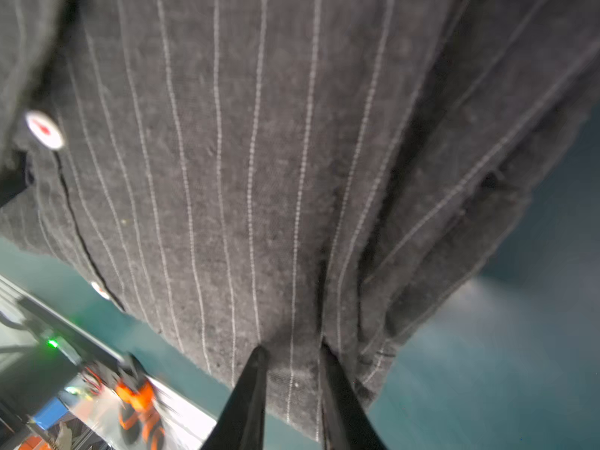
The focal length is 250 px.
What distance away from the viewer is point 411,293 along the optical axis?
0.269 feet

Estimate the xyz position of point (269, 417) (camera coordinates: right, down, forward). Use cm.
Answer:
(-2.3, 13.5, 19.0)

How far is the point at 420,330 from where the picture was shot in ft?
0.331

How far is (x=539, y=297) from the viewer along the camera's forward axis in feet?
0.259

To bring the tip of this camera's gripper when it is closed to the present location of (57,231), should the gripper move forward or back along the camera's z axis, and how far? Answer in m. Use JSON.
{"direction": "forward", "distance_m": 0.025}

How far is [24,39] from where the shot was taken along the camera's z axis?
0.219 feet

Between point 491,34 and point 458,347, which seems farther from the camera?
point 458,347

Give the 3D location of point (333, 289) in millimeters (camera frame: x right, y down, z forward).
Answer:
(10, 19, 81)

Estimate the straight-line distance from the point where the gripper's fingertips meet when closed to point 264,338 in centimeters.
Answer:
1.2

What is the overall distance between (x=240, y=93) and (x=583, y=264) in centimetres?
9.8

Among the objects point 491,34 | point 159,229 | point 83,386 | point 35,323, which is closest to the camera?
point 491,34

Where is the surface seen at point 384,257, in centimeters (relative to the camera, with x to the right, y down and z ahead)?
(2.5, 0.9, 7.6)

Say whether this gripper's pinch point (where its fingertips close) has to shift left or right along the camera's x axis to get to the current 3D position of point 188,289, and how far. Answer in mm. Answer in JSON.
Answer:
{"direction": "left", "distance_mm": 43}

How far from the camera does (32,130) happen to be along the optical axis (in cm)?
9.0

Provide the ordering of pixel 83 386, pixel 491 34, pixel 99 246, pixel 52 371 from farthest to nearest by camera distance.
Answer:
pixel 83 386
pixel 52 371
pixel 99 246
pixel 491 34

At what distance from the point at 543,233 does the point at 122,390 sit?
0.359m

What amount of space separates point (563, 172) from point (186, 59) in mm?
95

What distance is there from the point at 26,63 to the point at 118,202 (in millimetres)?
47

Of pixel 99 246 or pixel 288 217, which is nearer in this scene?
pixel 288 217

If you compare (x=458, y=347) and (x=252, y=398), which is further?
(x=458, y=347)

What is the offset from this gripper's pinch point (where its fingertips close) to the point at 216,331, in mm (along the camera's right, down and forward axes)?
(-31, -3, 17)

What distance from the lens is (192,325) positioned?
11.8 centimetres

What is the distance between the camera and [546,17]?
0.049 m

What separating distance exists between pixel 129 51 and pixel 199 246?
0.060m

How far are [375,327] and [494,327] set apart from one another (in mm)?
40

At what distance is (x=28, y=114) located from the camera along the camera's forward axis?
0.085 meters

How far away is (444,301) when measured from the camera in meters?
0.079
